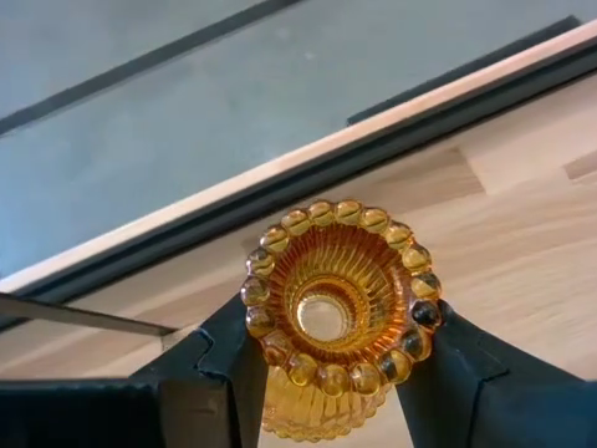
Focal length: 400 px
### distance camera the spot at pixel <70, 147>
I need it in metres. A rough figure will do. Return JSON.
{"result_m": 1.4}

### The spot at pixel <460, 266> and the spot at pixel <336, 54>: which is further from the camera? Return JSON.
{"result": "spot at pixel <336, 54>"}

### what depth is the spot at pixel <13, 93> at
I need it in metres. A rough figure will do. Return JSON.
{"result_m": 1.5}

### For this image, determine the depth of the spot at pixel <343, 135>. I need it in metres. A rough figure will do. Return JSON.
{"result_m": 0.3}

### How far back from the spot at pixel <399, 215> is the spot at pixel <19, 179> along the optical axis? I need it in metres. A rough figure will do. Return JSON.
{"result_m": 1.1}

### How much distance lies between the spot at pixel <336, 54> and the spot at pixel <19, 179>, point to point? I need it in metres. A rough figure will do. Return JSON.
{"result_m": 1.2}

### how far the spot at pixel <399, 215> from the spot at pixel <70, 147>
I need it in metres. A rough figure will do. Return JSON.
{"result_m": 1.4}

